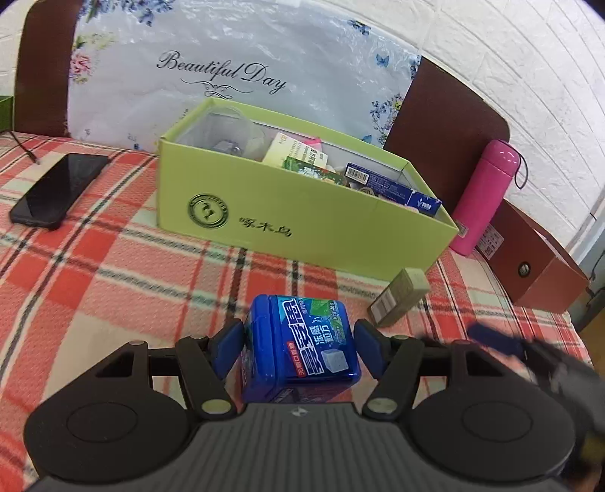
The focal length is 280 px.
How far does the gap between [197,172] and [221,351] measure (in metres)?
0.144

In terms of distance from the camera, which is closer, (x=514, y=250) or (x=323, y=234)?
(x=323, y=234)

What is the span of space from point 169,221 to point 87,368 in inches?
5.63

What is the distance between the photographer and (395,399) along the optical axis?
62 mm

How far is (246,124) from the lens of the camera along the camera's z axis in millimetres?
319

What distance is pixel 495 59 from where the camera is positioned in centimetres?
27.7

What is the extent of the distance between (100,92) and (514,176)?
63.3 centimetres

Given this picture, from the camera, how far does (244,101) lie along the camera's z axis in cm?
31.7

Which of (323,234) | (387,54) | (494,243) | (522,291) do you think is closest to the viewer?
(323,234)

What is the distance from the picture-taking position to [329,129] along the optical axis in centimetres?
32.8

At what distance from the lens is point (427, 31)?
0.266m

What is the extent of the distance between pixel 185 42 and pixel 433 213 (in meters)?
0.363

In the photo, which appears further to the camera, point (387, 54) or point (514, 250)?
point (514, 250)

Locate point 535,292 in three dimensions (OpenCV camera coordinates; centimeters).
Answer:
(39.4, 6.1, 33.9)

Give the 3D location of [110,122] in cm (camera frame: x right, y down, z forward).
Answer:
(-27.5, -19.6, 31.1)

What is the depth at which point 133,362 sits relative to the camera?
8.0 centimetres

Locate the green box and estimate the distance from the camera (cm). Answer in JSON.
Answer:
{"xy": [302, 226], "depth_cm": 23.8}

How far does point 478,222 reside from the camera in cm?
37.7
